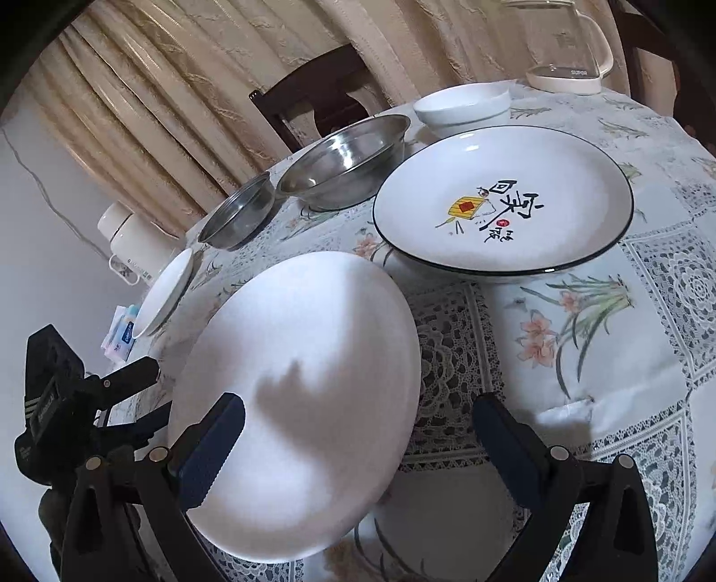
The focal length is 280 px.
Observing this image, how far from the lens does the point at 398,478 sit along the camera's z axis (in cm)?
11.4

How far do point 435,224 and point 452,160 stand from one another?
69 millimetres

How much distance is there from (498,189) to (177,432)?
318 millimetres

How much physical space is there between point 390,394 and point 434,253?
0.096 m

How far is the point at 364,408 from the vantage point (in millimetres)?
140

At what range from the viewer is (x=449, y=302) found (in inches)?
6.06

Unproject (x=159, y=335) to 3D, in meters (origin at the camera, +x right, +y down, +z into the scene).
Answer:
(-0.332, 0.037, 0.369)

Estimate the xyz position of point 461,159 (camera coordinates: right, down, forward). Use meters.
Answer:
(0.087, -0.130, 0.195)

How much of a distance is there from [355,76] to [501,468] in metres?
0.875

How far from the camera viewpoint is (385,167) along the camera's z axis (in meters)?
0.232

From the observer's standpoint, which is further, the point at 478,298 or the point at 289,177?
the point at 289,177

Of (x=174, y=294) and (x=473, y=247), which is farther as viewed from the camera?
(x=174, y=294)

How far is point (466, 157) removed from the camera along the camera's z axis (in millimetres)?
193

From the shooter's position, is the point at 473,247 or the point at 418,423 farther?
the point at 473,247

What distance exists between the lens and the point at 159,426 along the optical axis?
0.659 ft

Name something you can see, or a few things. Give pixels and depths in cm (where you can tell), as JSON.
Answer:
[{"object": "white ceramic bowl", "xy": [463, 110], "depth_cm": 19.0}, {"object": "painted motif", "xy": [501, 202], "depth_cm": 17.0}, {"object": "small stainless steel bowl", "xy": [237, 213]}, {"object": "plain white round plate", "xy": [295, 403], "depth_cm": 16.5}, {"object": "floral lace tablecloth", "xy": [581, 323]}, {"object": "large stainless steel bowl", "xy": [344, 161], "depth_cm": 30.5}]

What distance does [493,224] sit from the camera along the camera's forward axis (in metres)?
0.163

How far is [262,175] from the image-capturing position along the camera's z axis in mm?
370
